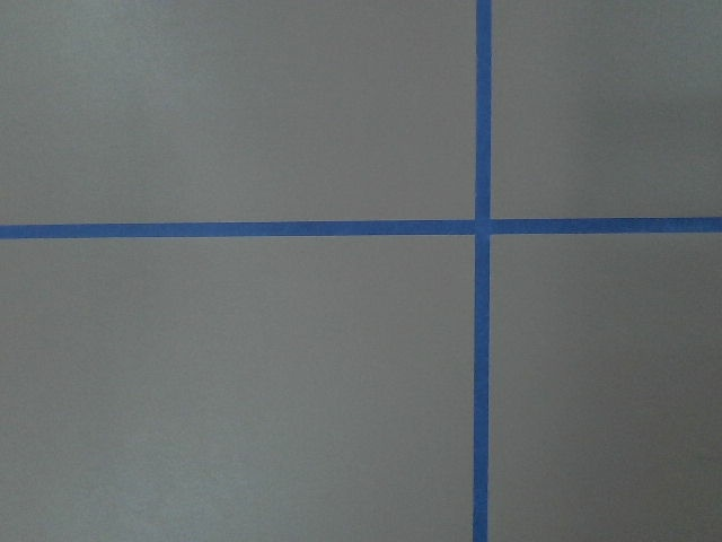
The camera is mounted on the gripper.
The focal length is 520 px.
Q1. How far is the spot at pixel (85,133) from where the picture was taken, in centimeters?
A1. 37.5 cm

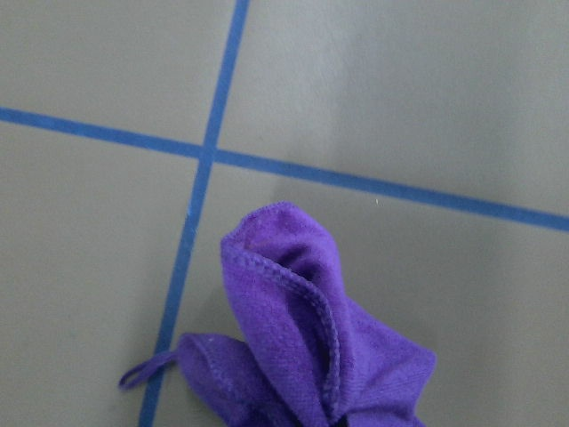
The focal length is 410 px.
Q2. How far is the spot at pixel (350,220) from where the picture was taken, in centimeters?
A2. 28.1 cm

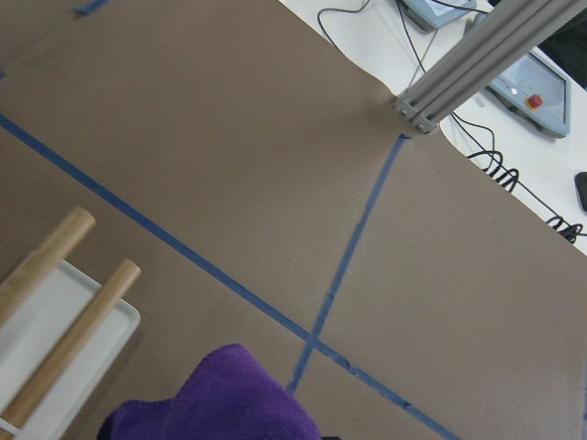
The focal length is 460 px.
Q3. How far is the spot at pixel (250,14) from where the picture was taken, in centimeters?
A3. 65.9 cm

